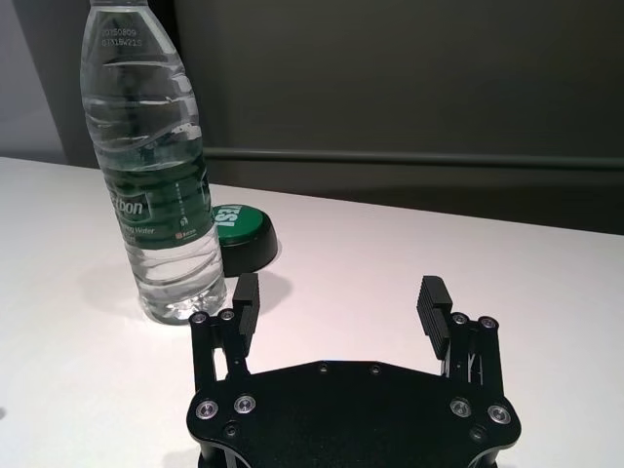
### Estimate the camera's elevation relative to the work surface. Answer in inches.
around 7.6 inches

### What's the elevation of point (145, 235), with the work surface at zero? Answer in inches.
around 3.0 inches

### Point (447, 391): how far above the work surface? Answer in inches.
around 4.1 inches

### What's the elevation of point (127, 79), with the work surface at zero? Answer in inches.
around 6.5 inches

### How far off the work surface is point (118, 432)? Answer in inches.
around 0.0 inches

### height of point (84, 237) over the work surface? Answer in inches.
around 0.0 inches

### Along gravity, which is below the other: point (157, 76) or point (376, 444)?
point (376, 444)

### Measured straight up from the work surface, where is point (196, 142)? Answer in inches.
around 5.0 inches

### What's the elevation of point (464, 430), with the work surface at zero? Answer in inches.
around 4.1 inches

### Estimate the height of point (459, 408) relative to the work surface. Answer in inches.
around 4.0 inches

